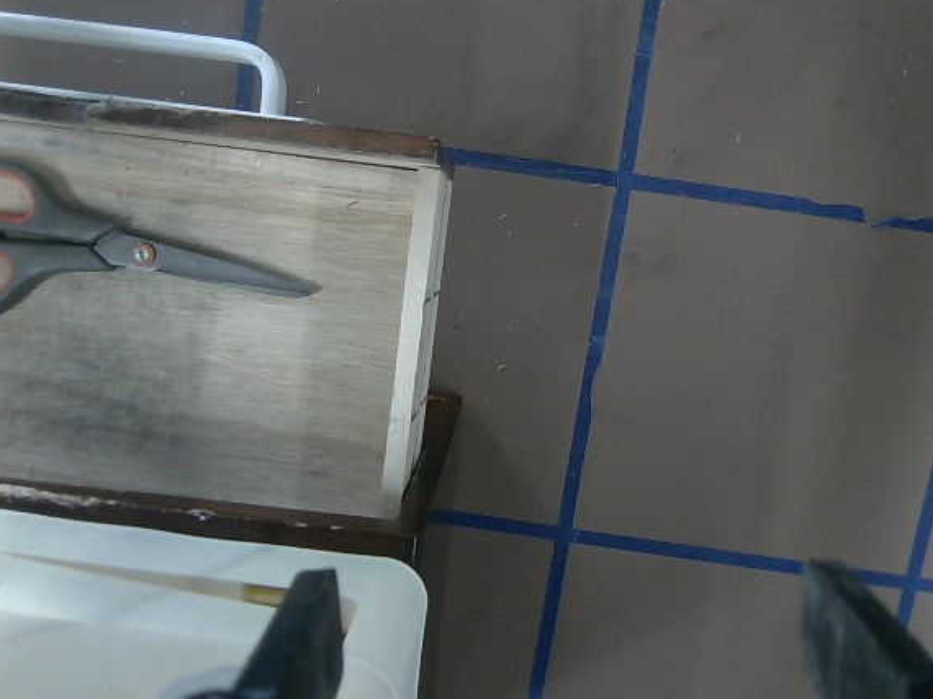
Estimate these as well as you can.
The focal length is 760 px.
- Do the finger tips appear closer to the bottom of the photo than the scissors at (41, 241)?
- Yes.
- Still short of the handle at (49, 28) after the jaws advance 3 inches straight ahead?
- Yes
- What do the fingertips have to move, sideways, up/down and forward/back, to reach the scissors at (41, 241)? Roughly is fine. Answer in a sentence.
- Shift 9 inches to the left, 3 inches up and 8 inches forward.
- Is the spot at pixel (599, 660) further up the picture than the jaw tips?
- No.
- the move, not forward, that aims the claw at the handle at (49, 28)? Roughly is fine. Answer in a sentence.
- 9 inches to the left and 6 inches up should do it.
